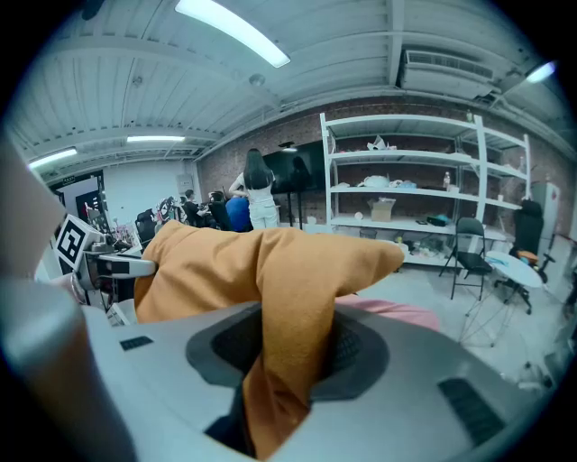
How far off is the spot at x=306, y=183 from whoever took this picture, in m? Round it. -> 1.99 m
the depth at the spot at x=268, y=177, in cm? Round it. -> 149 cm
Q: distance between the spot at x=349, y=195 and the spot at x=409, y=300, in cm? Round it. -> 169 cm
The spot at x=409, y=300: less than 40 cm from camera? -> No
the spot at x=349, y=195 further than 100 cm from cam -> Yes
